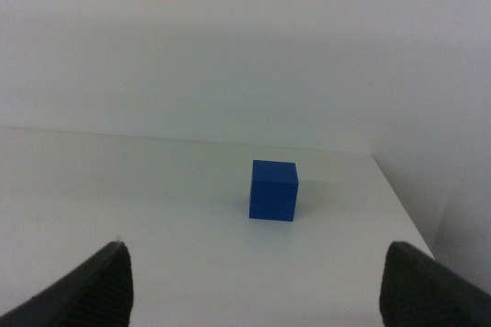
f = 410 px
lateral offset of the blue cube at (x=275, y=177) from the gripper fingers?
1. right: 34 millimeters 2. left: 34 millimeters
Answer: 1.
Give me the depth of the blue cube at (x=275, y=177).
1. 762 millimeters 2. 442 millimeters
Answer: 2.
